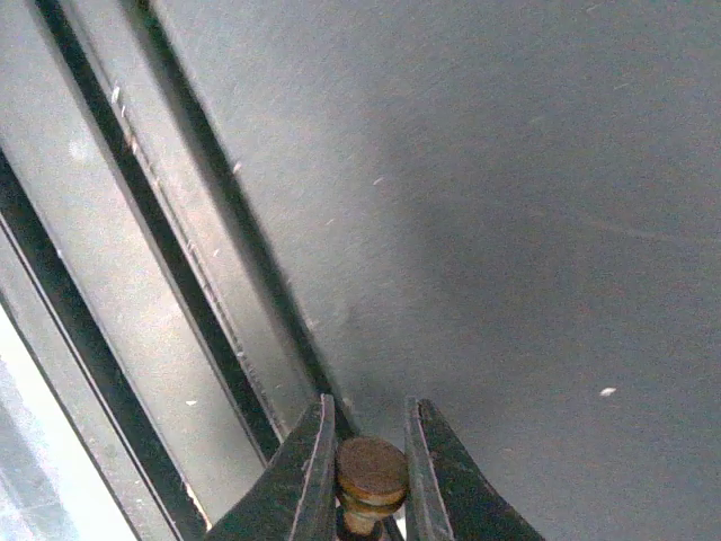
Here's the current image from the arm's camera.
Need depth of the rail at [169, 282] from the camera. Report lengths in centimeters.
=> 10.7
Need depth of point [92, 310] from the camera. Report lengths in centimeters.
=> 10.8
Need depth of point [141, 50] from the camera. Report lengths in centimeters.
=> 10.1
Need depth of point [169, 103] from the camera. Report lengths in centimeters.
=> 10.3
